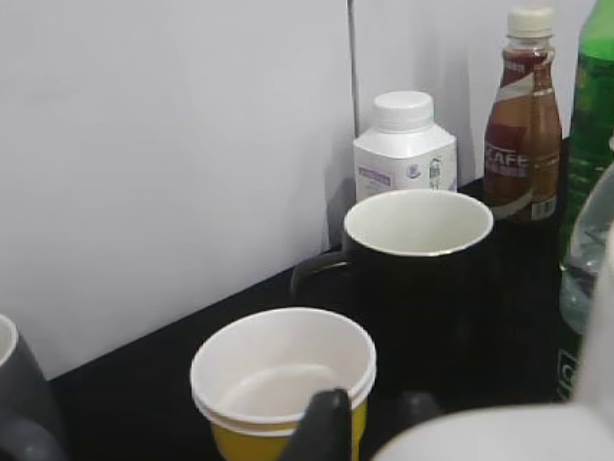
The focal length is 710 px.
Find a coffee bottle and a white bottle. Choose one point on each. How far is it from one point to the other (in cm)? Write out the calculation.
Coffee bottle: at (525, 111), depth: about 47.3 cm
White bottle: at (402, 147), depth: about 41.4 cm
Difference across the image: about 9.1 cm
Depth difference = 47.3 - 41.4 = 5.9 cm
Total distance = sqrt(difference across the image^2 + depth difference^2) = sqrt(9.1^2 + 5.9^2) = 10.8 cm
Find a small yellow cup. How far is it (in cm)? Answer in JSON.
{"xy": [281, 394], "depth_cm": 27.5}
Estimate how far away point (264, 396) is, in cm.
27.3
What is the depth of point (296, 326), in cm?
28.8
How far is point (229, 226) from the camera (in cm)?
43.5
